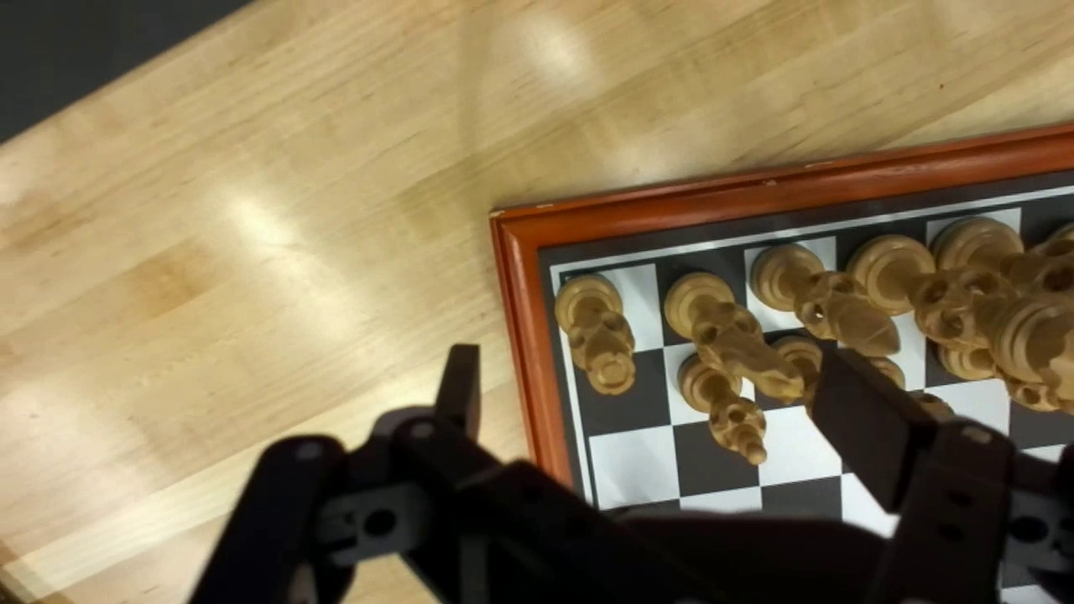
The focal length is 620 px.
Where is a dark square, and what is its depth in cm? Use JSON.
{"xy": [810, 497], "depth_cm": 30.8}
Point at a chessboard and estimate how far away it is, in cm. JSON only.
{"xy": [624, 443], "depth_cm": 29.8}
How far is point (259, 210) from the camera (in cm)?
28.6
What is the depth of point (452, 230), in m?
0.29
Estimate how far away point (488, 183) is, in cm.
28.4
